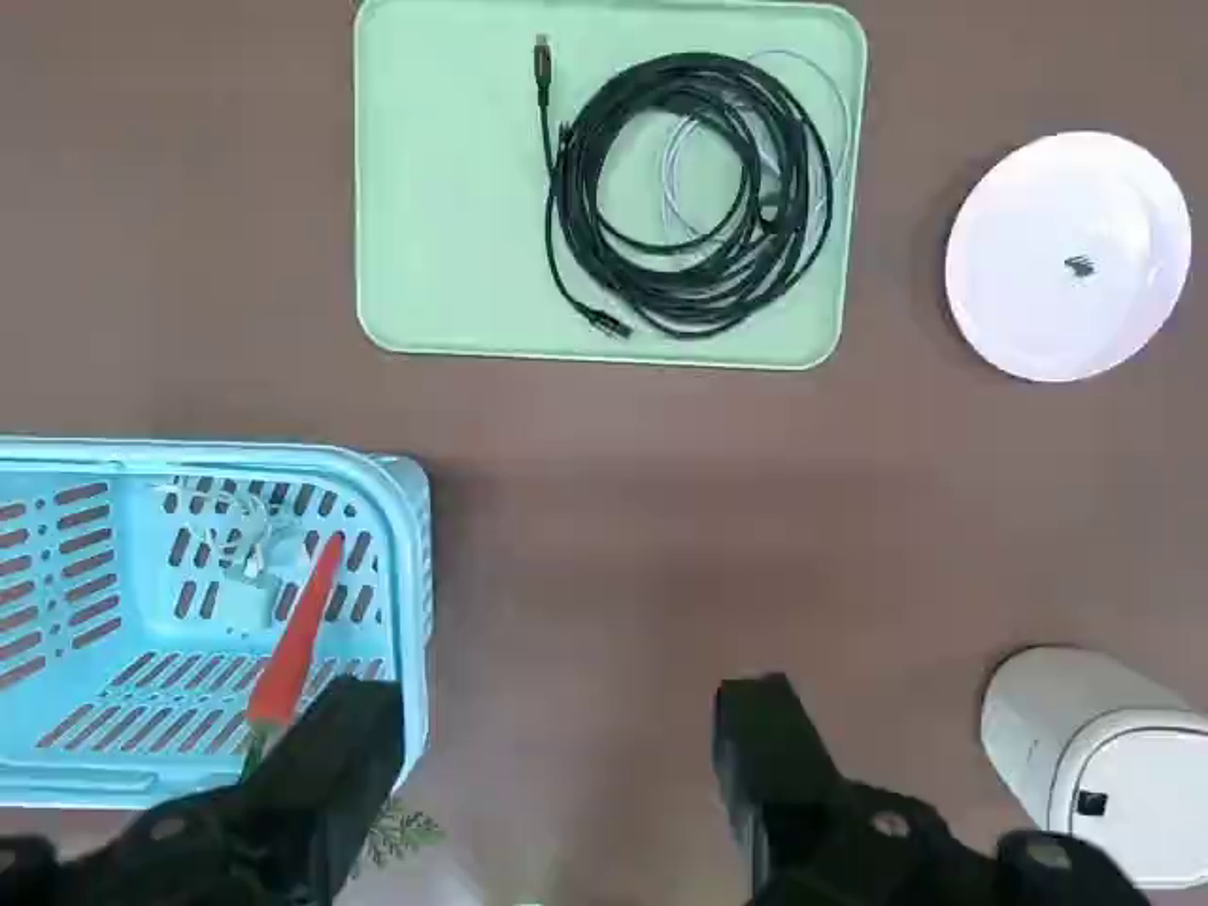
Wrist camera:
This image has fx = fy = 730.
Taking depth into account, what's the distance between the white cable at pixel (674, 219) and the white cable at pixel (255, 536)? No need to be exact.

43 cm

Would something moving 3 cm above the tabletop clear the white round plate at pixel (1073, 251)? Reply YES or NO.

YES

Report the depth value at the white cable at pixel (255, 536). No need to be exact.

61 cm

